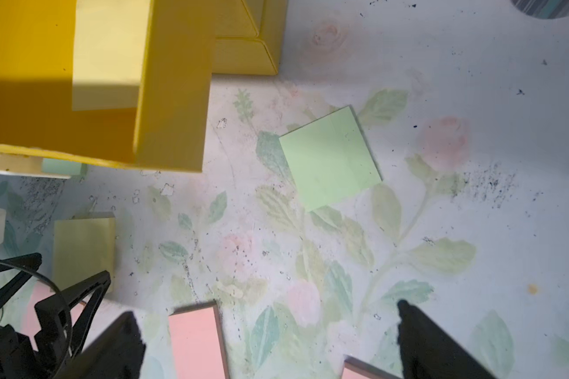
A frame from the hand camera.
object width the pale green sticky note near (325,149) - 7.7 centimetres
the pale green sticky note near (325,149) or the yellow sticky note near (113,1) farther away - the pale green sticky note
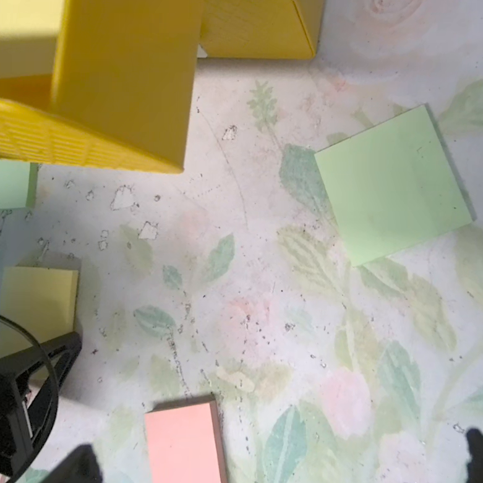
the pale green sticky note near (397,199) or the yellow sticky note near (39,292) farther away - the yellow sticky note
